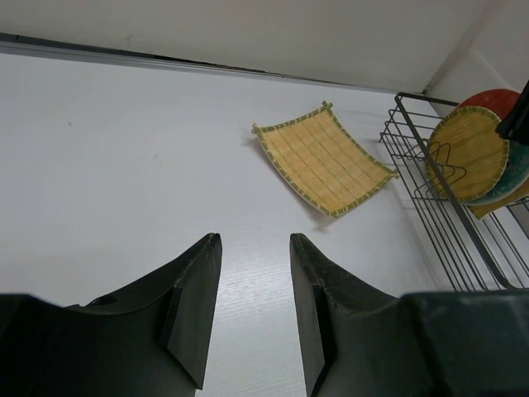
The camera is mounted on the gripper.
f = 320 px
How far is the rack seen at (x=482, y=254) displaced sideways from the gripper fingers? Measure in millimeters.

right: 313 millimeters

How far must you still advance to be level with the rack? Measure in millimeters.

around 148 millimeters

